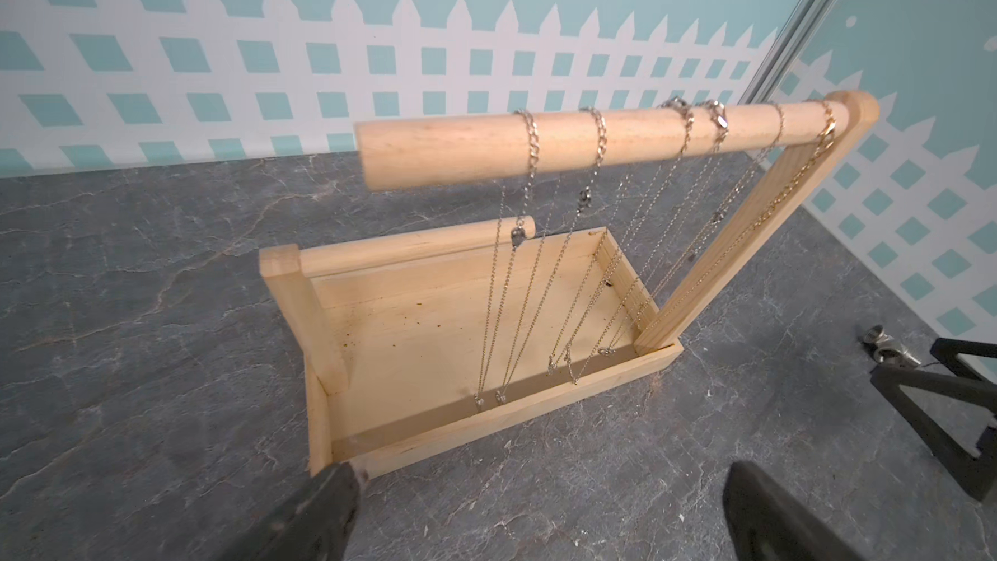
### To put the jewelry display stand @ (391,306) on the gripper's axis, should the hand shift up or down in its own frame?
down

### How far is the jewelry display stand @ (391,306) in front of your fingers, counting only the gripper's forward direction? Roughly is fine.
about 24 cm

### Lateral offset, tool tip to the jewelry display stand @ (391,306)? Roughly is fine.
13 cm left

